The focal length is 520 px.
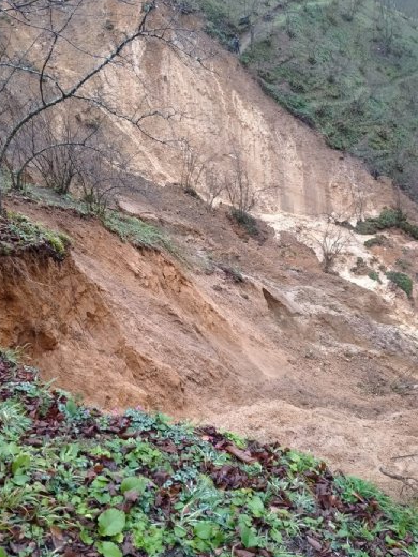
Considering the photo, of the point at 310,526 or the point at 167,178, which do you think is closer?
the point at 310,526

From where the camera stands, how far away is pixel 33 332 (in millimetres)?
5892

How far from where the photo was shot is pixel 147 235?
428 inches

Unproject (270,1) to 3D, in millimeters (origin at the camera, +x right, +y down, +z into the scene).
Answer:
(3831, -17258, 32509)

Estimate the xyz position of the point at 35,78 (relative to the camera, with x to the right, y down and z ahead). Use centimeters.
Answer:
(-659, -761, 1961)

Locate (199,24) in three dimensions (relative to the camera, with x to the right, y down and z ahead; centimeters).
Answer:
(-48, -1329, 2715)

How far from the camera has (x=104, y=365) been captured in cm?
650

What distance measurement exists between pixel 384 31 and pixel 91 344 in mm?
35957

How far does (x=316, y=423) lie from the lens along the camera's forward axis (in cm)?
670

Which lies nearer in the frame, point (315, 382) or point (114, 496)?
point (114, 496)

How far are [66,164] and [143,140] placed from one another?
11235mm

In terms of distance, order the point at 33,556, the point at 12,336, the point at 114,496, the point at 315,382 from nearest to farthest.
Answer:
the point at 33,556 → the point at 114,496 → the point at 12,336 → the point at 315,382

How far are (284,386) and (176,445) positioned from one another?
5.66 m

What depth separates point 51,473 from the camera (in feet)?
9.52

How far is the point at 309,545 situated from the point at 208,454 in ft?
3.22

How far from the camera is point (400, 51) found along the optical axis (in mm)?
34013

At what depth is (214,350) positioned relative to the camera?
915 centimetres

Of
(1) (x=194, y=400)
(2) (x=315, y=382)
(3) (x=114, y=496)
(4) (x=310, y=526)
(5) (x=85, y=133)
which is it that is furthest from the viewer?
(5) (x=85, y=133)

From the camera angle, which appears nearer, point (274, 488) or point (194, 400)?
point (274, 488)

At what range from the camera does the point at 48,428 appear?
3.50 metres

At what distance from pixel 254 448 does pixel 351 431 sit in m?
2.70

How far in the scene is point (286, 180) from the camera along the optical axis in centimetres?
2344

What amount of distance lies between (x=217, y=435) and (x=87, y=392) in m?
2.06
